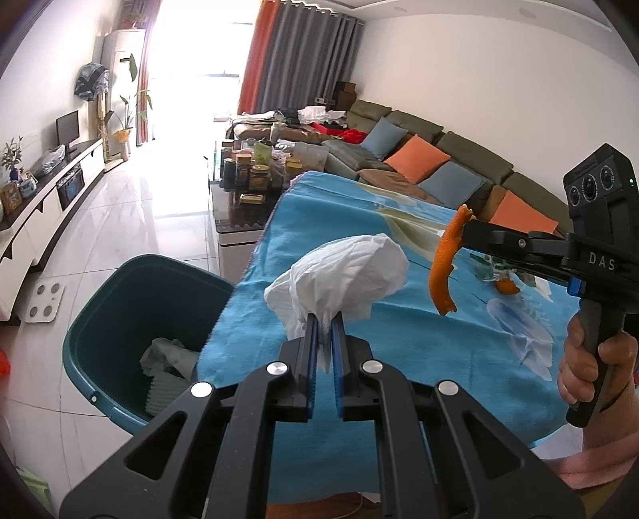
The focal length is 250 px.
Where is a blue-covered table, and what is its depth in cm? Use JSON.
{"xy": [399, 339], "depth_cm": 17.7}
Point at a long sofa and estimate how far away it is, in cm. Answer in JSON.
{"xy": [471, 154], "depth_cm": 153.7}
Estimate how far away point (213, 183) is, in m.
1.04
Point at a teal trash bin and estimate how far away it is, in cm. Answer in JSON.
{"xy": [120, 296], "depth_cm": 22.2}
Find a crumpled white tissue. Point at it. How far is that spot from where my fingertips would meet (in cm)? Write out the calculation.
Where the fingertips would meet: at (322, 321), depth ~ 13.1 cm
Crumpled white tissue: at (344, 276), depth ~ 12.4 cm
Forward = object depth - fingertip depth = 12.4 - 13.1 = -0.7 cm
Right of the fingertips ~ 1.1 cm
Down from the fingertips ~ -2.5 cm
Straight-line distance = sqrt(forward**2 + right**2 + down**2) = sqrt((-0.7)**2 + 1.1**2 + (-2.5)**2) = 2.8 cm
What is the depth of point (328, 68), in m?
2.84
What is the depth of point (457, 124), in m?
1.74
